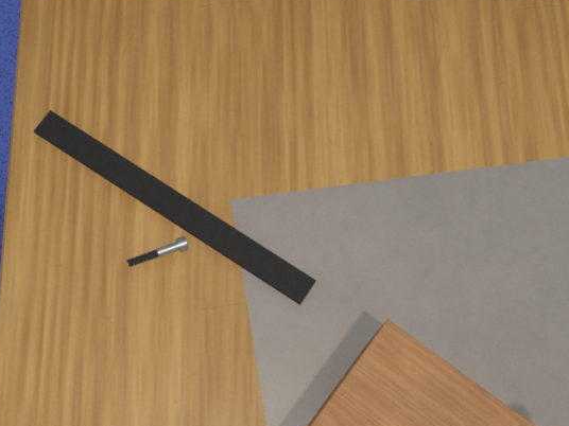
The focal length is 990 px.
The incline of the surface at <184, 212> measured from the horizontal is 0°.
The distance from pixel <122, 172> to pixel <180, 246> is 6.5 cm.
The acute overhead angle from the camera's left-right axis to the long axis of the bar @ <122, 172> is 32°.
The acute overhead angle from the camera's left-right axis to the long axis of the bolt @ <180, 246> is 22°.
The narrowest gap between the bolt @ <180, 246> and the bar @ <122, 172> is 0.5 cm.
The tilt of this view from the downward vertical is 20°.
